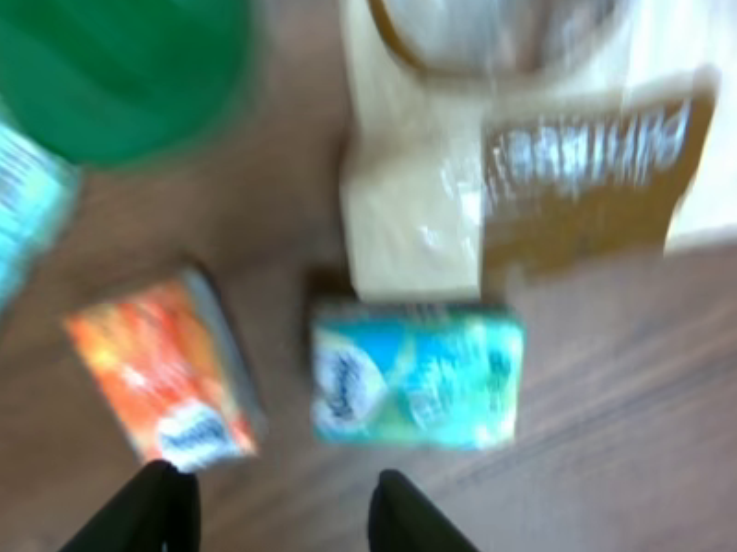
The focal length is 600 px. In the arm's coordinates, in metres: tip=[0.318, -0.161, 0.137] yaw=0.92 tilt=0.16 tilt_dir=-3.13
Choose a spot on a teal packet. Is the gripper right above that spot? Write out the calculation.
Teal packet: at (417, 363)
Where the gripper would land: (318, 250)
Gap right in the image ≈ 0.038 m
Gap up in the image ≈ -0.033 m
Image right, in the arm's axes = (cos(yaw), sin(yaw)) = (cos(0.92), sin(0.92)) = (0.606, 0.796)
Image up, in the arm's axes = (-sin(yaw), cos(yaw)) = (-0.796, 0.606)
Move = gap right × image right + gap up × image up = 0.038 × (0.606, 0.796) + (-0.033) × (-0.796, 0.606) = (0.049, 0.010) m
Target = tip + move = (0.318, -0.161) + (0.049, 0.010) = (0.367, -0.151) m
Distance to move = √(0.049² + 0.010²) = 0.050 m
Lined up (within 0.02 m)? 0.050 ≥ 0.02, so no
